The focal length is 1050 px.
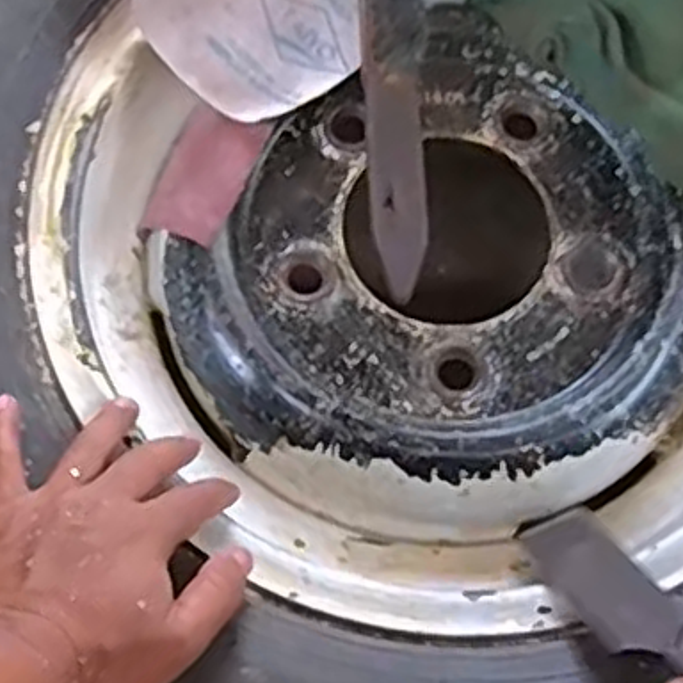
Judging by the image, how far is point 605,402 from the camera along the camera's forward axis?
0.540m

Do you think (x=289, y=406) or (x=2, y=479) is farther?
(x=289, y=406)

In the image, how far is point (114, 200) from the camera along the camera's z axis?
1.973 ft

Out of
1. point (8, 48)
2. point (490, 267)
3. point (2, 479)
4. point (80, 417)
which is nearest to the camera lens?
point (2, 479)

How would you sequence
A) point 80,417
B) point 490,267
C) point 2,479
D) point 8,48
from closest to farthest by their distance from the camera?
point 2,479, point 80,417, point 8,48, point 490,267

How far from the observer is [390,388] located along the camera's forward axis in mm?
553

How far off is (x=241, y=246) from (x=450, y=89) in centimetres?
15.6

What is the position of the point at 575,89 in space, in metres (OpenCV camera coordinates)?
(0.134, -0.143, 0.616)

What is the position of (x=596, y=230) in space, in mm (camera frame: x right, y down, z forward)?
(141, -60, 588)

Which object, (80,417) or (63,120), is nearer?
(80,417)

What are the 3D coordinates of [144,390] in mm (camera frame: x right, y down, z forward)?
(-107, 28, 568)

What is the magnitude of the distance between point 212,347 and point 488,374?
146 mm

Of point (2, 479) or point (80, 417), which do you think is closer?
point (2, 479)

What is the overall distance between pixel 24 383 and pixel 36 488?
0.070m

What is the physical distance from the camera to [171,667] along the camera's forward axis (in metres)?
0.426

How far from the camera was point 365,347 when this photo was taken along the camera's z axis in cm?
56.1

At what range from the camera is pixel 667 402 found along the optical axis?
554mm

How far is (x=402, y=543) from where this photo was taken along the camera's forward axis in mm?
546

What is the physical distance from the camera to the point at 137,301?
1.932ft

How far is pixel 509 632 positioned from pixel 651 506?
12.1 cm

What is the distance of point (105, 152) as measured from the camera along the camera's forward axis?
597 mm

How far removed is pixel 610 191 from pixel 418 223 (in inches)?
4.42

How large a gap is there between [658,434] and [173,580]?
26.8 centimetres
